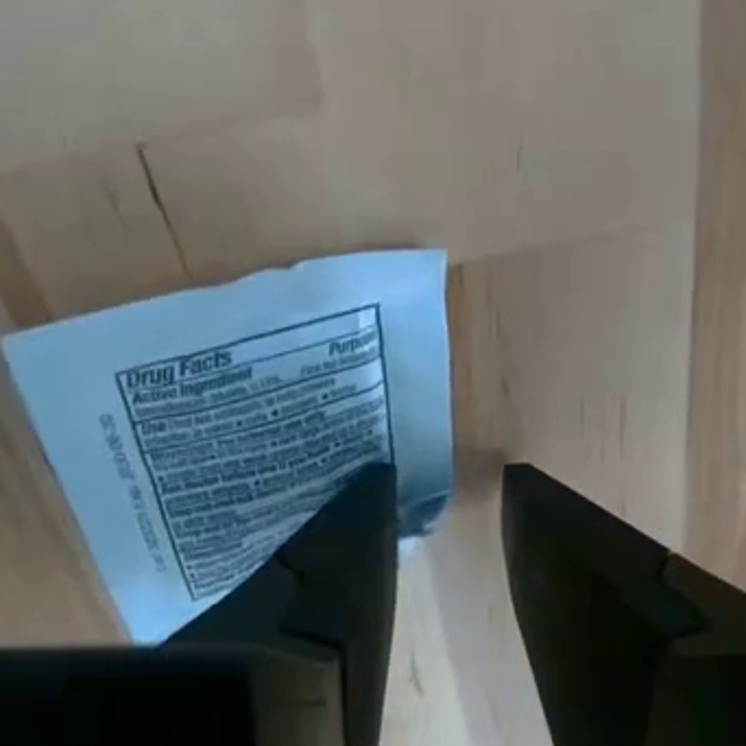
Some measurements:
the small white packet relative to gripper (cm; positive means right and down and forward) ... (-3.5, -1.7, -0.5)
